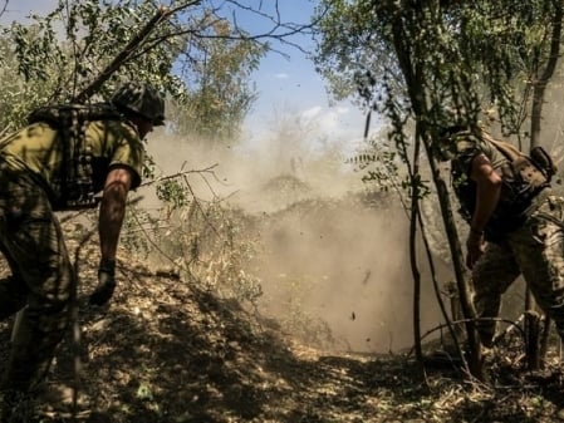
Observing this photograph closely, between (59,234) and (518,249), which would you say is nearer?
(59,234)

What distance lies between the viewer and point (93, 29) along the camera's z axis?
4.73m

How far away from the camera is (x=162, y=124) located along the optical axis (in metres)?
3.06

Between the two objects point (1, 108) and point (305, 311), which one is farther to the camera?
point (305, 311)

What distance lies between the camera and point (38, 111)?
287 centimetres

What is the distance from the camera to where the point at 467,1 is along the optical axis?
8.96 ft

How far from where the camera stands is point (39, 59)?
5.02m

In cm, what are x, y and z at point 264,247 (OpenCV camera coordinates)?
(-46, 96, 1482)

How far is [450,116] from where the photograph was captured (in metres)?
2.65

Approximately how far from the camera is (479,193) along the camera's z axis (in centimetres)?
301

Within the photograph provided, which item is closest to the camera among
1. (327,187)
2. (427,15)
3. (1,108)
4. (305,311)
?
(427,15)

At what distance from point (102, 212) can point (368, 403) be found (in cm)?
191

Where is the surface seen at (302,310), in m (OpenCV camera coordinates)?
(0.47, 2.29, 13.00)

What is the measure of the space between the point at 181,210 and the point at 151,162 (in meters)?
2.41

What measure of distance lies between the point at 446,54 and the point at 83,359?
2.62m

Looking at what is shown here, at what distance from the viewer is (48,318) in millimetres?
2584

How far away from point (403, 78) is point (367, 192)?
43.1 ft

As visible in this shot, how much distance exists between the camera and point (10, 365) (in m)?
2.63

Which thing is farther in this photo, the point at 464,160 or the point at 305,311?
the point at 305,311

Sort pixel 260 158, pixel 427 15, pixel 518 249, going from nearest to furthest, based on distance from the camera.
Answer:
pixel 427 15, pixel 518 249, pixel 260 158

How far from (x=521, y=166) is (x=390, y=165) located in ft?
2.86

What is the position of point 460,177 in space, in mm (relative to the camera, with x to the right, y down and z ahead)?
(960, -182, 3015)

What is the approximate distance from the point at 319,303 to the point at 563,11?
1184 centimetres
